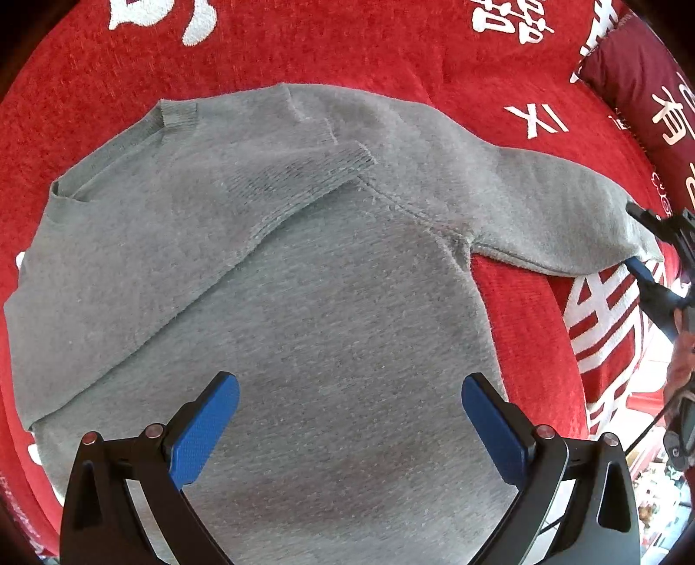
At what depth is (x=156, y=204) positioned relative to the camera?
0.442 feet

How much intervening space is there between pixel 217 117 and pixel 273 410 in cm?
20.4

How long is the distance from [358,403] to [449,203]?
0.389ft

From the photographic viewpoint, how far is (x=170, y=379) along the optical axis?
110 mm

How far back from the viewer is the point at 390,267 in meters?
0.131

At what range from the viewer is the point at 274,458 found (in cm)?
10.2

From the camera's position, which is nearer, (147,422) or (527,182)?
(147,422)

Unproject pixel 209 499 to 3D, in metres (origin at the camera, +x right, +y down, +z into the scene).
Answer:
(-0.070, 0.098, 0.091)

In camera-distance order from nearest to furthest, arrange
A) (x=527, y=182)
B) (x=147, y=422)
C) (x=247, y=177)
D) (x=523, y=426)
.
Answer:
(x=523, y=426) → (x=147, y=422) → (x=247, y=177) → (x=527, y=182)

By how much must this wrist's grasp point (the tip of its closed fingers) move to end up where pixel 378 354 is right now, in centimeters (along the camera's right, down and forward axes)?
(1.2, -1.0, -1.2)

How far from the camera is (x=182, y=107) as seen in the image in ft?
0.475

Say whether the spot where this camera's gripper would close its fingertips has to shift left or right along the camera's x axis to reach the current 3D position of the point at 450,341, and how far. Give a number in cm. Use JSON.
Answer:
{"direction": "right", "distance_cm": 4.7}

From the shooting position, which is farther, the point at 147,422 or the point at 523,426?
the point at 147,422

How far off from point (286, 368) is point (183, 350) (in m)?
0.055

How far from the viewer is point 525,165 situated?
0.619 ft

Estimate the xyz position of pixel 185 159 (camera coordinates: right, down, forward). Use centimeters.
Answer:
(-11.4, -9.5, 14.2)

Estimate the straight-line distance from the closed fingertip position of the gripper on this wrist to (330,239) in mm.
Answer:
65

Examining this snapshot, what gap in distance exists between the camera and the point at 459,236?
0.451 feet

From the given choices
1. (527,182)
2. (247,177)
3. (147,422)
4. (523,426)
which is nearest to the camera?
(523,426)

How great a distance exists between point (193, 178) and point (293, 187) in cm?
6.9

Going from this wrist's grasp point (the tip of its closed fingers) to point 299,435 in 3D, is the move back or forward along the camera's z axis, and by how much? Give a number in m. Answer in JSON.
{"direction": "back", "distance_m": 0.024}

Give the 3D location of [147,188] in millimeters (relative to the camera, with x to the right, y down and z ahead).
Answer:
(-141, -75, 135)

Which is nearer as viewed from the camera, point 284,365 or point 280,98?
point 284,365

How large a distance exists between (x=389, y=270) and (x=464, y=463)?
10.3 centimetres

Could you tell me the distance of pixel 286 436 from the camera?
10.6cm

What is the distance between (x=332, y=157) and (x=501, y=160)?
14.9 cm

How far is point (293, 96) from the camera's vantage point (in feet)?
0.530
